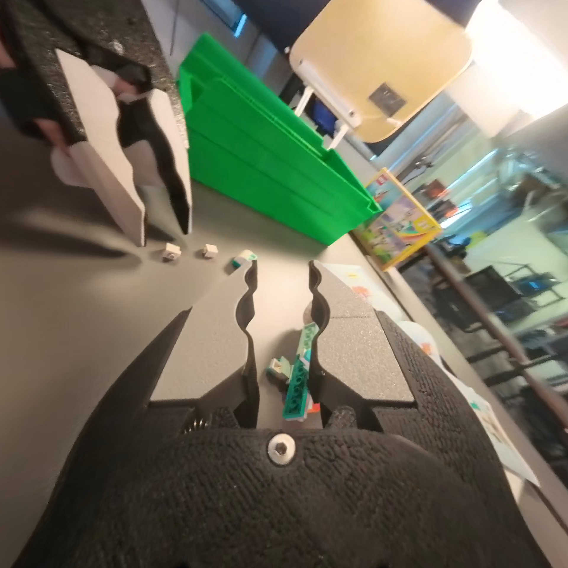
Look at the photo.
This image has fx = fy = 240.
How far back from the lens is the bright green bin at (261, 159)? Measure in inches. 10.6 in
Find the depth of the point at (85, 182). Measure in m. 0.153 m
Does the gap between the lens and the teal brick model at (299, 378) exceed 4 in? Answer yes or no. Yes
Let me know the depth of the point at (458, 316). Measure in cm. 254.9 cm
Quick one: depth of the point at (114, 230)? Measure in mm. 172 mm
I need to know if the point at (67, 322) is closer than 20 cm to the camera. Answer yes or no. Yes
